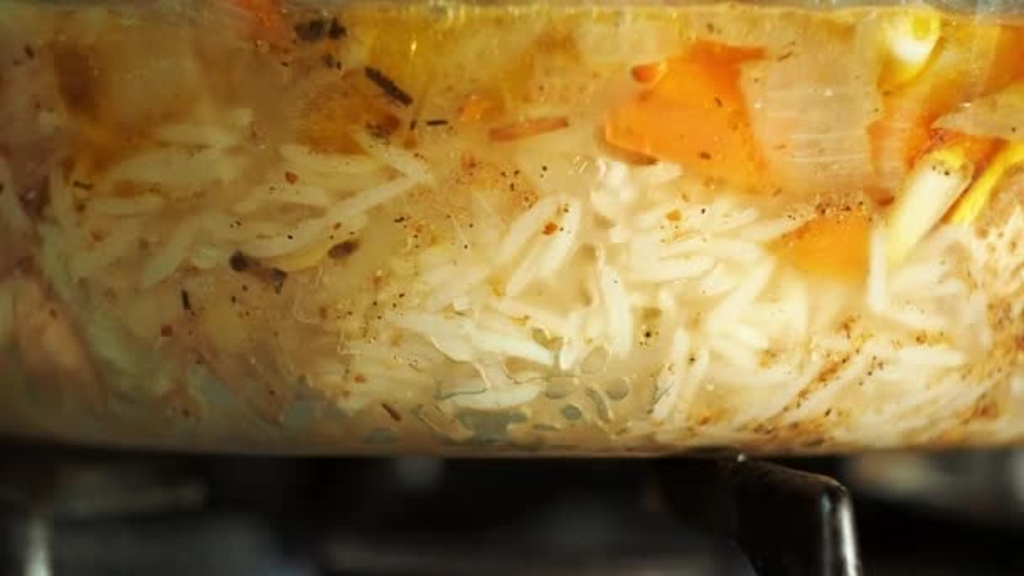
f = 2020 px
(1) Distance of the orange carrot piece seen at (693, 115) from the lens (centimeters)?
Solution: It's 17.3 cm away.
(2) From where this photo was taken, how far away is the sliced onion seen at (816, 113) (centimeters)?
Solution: Close to 17.4 cm.
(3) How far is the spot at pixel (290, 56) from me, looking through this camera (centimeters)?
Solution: 17.2 cm, roughly.
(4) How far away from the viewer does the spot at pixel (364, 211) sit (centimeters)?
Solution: Depth: 17.3 cm.
